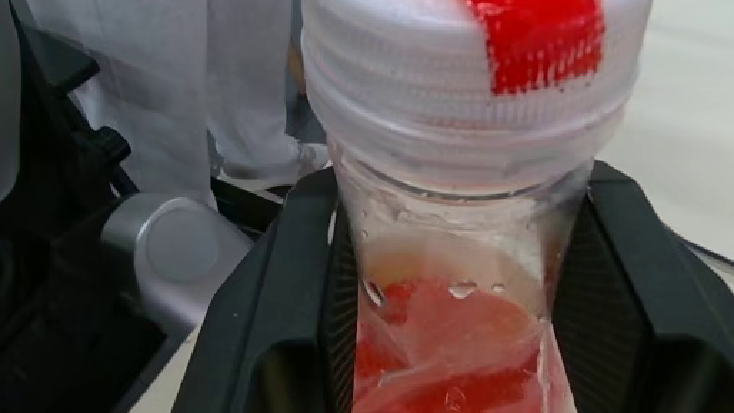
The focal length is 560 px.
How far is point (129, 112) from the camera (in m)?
0.852
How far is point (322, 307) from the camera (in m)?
0.061
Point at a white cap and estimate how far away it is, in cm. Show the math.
Pixel: (399, 82)
Endpoints: (304, 37), (641, 37)
Size in pixels = 641 - 304 = 337 px
Physical size: about 3.7 cm
Distance = focal length * physical size / size in pixels = 560 * 3.7 / 337 = 6.1 cm
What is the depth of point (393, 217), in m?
0.070
